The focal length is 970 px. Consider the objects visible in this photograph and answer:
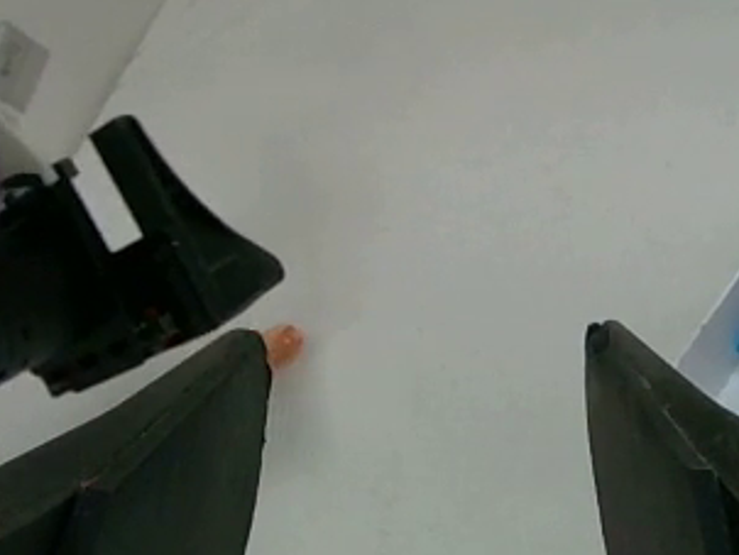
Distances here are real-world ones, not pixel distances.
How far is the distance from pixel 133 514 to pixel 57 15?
82.8cm

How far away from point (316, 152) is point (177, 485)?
53.2cm

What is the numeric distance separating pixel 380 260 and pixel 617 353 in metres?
0.409

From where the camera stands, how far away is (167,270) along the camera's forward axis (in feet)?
1.377

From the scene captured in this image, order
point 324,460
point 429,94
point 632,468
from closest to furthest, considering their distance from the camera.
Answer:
1. point 632,468
2. point 324,460
3. point 429,94

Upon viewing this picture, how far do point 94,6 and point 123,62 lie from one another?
55mm

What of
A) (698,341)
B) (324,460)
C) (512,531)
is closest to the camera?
(698,341)

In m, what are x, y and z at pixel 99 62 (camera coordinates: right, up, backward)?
(-0.239, 0.192, -0.873)

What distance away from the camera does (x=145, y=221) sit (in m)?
0.420

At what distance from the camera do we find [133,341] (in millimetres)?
424

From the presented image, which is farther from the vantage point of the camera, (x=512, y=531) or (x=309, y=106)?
(x=309, y=106)

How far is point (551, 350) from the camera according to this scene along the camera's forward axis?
1.414ft

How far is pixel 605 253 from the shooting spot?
438mm

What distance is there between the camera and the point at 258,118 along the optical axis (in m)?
0.692

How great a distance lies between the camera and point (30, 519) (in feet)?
0.262

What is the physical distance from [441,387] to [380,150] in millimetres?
180

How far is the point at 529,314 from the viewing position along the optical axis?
1.473 feet

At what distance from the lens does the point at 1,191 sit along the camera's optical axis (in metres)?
0.384

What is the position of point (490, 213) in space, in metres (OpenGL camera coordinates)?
(0.063, 0.033, -0.499)

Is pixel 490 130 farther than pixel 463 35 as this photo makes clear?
No

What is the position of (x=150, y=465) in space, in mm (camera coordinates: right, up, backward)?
(-21, -18, -97)

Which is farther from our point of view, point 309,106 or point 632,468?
point 309,106

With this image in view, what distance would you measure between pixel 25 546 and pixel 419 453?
0.384 metres
